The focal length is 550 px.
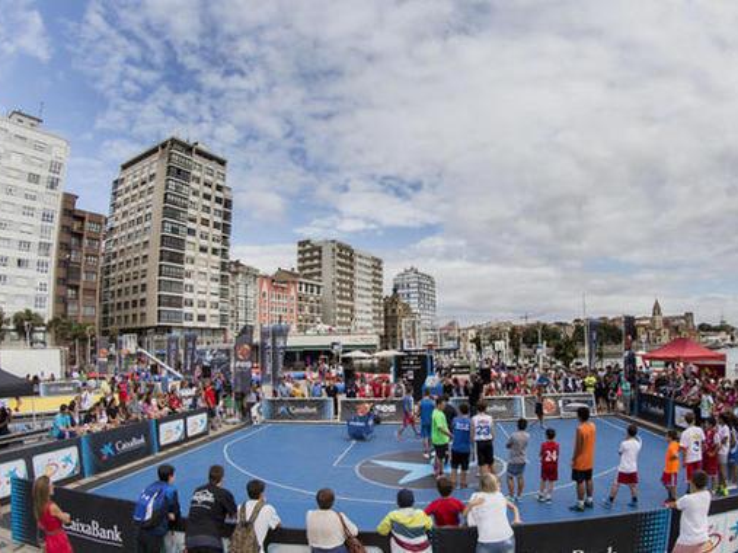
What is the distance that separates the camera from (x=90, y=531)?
884 centimetres

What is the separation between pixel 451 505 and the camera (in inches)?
269

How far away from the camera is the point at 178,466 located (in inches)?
683

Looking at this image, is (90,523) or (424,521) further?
(90,523)

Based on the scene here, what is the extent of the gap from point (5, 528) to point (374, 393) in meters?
18.5

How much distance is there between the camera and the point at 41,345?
255 feet

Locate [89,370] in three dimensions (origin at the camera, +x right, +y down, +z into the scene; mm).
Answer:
(-29952, 10212, 62519)

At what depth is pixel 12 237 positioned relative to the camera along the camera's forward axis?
7796 cm

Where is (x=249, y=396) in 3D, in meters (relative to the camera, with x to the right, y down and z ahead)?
(-5.35, 5.51, 25.67)

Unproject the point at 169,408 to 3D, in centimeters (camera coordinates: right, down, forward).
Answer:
(-818, 550, 2368)

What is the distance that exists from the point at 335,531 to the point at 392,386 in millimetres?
23018

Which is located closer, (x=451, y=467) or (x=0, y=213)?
(x=451, y=467)

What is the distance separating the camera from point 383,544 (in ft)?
21.9

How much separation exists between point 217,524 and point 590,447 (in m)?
7.21

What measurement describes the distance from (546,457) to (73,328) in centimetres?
7995

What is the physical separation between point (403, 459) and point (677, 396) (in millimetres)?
14948

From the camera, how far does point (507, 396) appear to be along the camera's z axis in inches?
941

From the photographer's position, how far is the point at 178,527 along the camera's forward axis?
765cm

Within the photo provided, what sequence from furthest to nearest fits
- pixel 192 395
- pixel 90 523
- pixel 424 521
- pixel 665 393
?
1. pixel 192 395
2. pixel 665 393
3. pixel 90 523
4. pixel 424 521

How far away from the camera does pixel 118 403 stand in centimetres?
2412

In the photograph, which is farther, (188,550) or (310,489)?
(310,489)

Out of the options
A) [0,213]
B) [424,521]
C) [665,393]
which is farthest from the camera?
[0,213]

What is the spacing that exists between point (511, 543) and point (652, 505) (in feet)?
21.8
